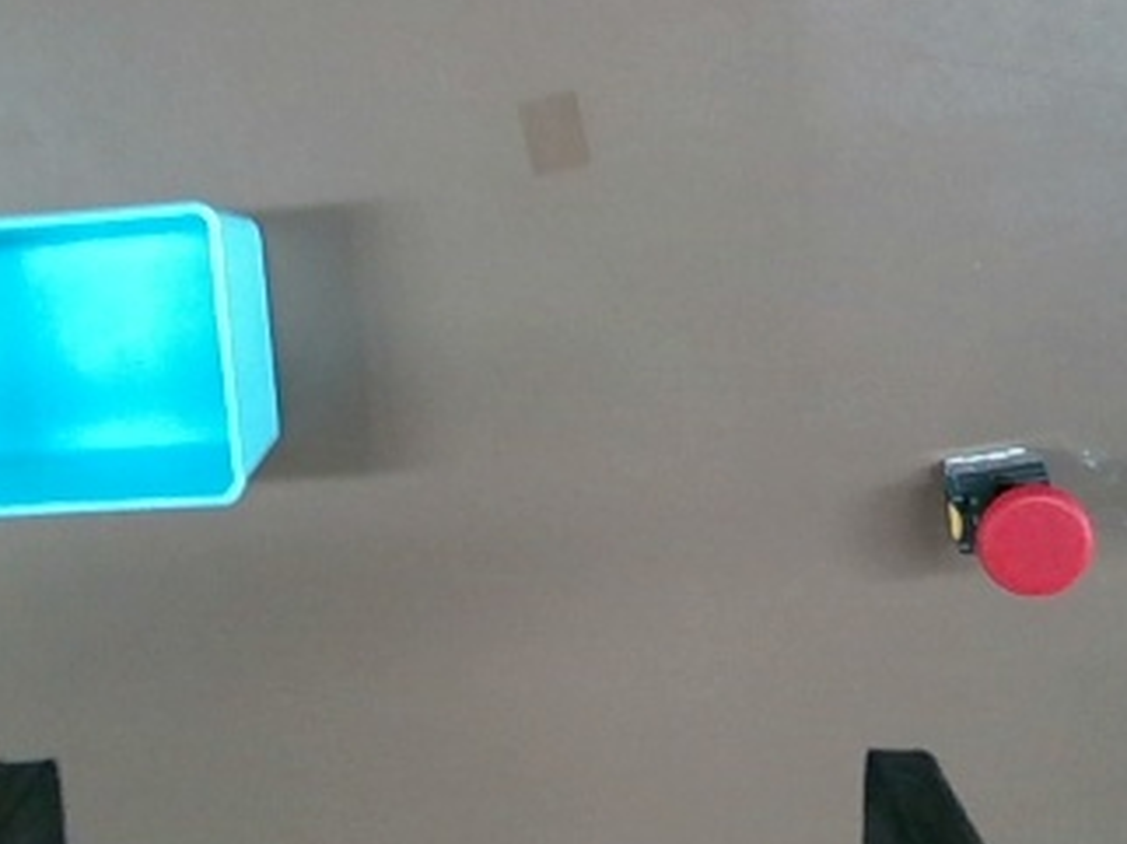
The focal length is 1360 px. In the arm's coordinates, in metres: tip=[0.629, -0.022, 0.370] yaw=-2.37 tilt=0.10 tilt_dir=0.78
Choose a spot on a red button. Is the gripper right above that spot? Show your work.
Red button: pixel (1041, 541)
Spot straight below the gripper: (626, 345)
Offset right in the picture ≈ 0.142 m
Offset up in the picture ≈ -0.057 m
Picture right, in the arm's axes = (cos(yaw), sin(yaw)) = (cos(-2.37), sin(-2.37)) = (-0.717, -0.697)
Picture up, in the arm's axes = (-sin(yaw), cos(yaw)) = (0.697, -0.717)
Move = offset right · picture right + offset up · picture up = 0.142 · (-0.717, -0.697) + (-0.057) · (0.697, -0.717) = (-0.142, -0.058) m
New position = tip + move = (0.629, -0.022) + (-0.142, -0.058) = (0.487, -0.080) m
Length of the move = √((-0.142)² + (-0.058)²) = 0.153 m
Lined up (within 0.02 m)? 0.153 ≥ 0.02, so no
